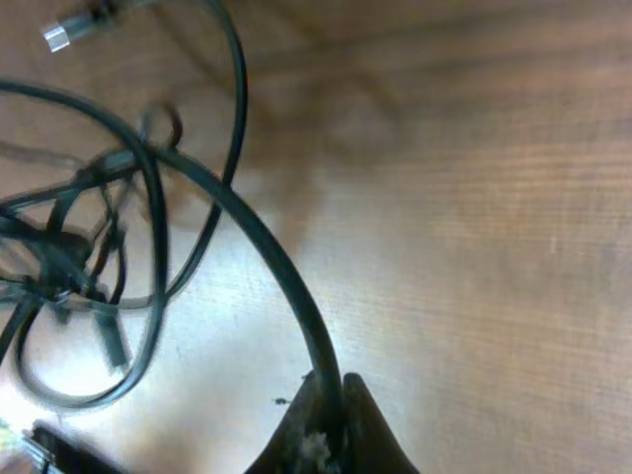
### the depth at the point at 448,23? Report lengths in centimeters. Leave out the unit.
10.8

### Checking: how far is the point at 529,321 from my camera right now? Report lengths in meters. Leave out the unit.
0.126

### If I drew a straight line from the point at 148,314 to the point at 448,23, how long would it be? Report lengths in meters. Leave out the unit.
0.227

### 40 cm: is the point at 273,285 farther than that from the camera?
No.

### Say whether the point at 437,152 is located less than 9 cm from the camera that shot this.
No.

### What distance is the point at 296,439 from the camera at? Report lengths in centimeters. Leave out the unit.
6.4

